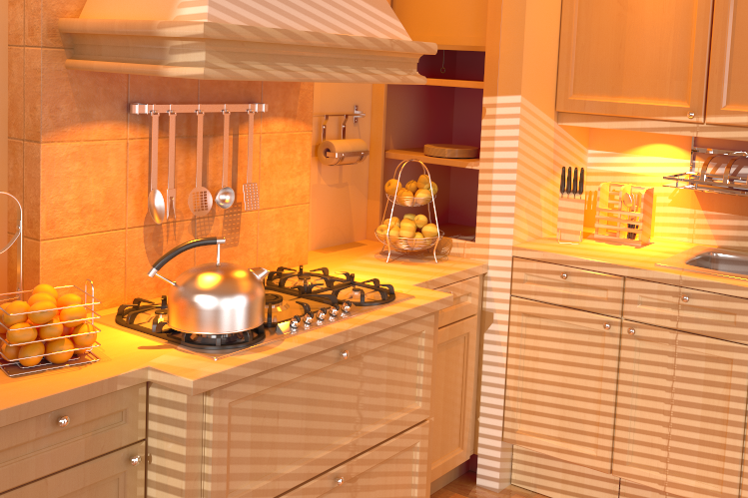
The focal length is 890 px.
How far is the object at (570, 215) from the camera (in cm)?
344.4
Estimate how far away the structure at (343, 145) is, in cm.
338.0
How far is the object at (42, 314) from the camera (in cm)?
199.8
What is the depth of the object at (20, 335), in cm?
197.3
